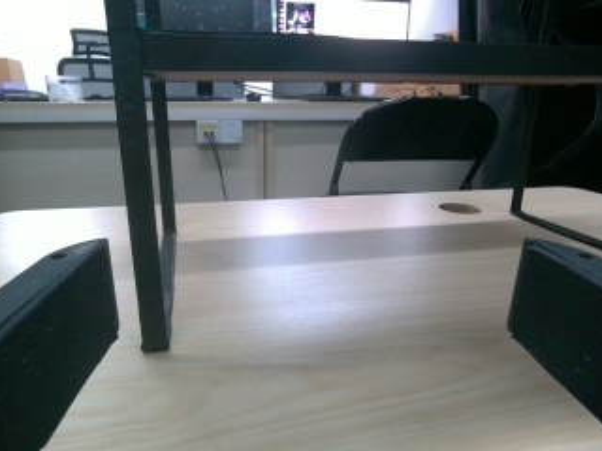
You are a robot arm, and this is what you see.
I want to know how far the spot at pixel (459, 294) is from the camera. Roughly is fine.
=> That's 34 cm.
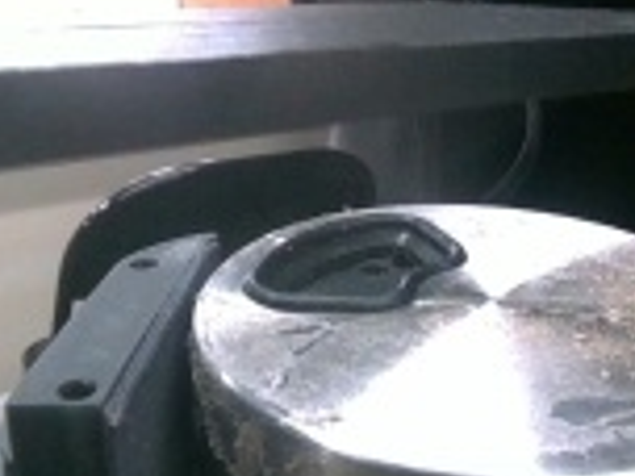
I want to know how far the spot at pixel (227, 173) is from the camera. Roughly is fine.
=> That's 115 cm.
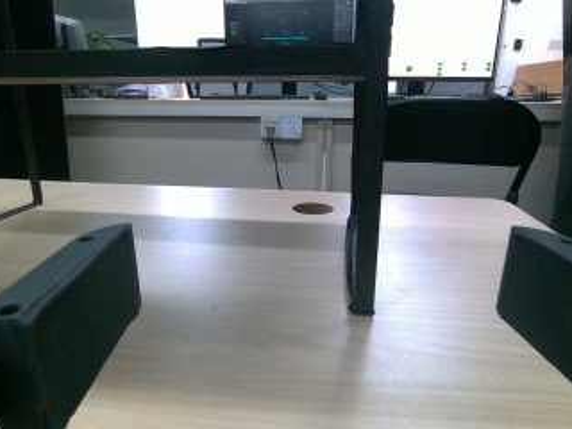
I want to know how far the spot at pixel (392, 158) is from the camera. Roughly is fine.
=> That's 112 cm.
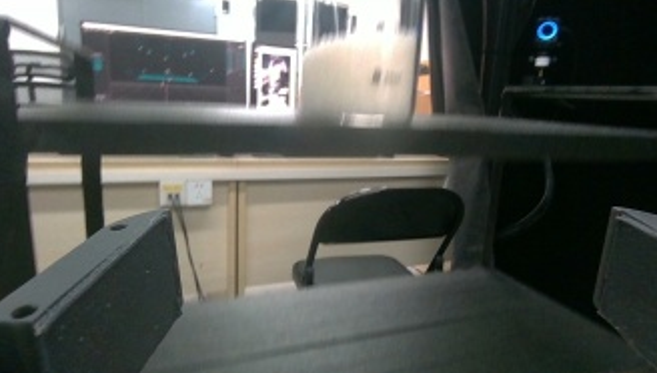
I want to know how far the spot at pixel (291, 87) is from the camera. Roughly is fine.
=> That's 190 cm.
